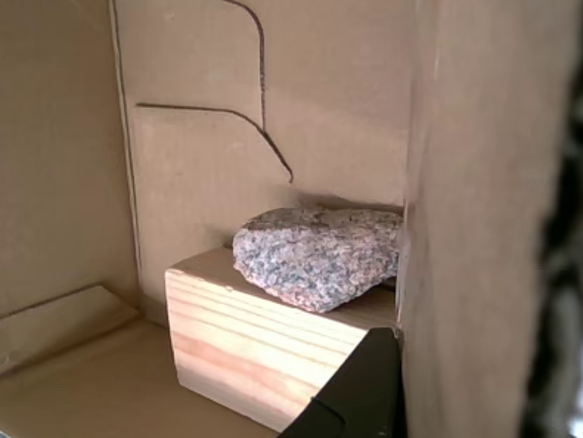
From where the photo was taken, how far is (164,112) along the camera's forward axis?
0.292m

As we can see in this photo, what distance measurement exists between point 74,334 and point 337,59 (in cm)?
19.8

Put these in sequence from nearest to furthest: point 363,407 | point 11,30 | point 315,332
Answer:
point 363,407 < point 315,332 < point 11,30

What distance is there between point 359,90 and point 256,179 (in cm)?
6.7

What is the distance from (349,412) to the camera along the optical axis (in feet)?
0.229

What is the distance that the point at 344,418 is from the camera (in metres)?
0.068

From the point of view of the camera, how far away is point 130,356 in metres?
0.303

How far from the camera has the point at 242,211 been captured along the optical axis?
0.273m

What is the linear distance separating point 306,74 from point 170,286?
0.109 meters

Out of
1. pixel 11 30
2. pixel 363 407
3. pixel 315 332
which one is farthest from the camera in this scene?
pixel 11 30

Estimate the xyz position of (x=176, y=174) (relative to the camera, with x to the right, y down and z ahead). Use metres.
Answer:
(-0.056, -0.022, 0.296)

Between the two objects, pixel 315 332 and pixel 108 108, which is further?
pixel 108 108

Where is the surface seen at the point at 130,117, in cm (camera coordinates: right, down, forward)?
(-8.2, -5.2, 30.9)

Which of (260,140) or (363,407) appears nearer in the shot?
(363,407)

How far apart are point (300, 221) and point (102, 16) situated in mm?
157

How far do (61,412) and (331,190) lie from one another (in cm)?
15.7

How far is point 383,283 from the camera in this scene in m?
0.217

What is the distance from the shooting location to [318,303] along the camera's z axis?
20.5 centimetres

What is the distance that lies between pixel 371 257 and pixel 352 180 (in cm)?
4.1

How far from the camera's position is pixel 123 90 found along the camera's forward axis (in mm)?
307

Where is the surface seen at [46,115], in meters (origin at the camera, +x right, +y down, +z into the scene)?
(-0.113, -0.048, 0.282)

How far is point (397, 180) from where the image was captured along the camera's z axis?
21.7cm
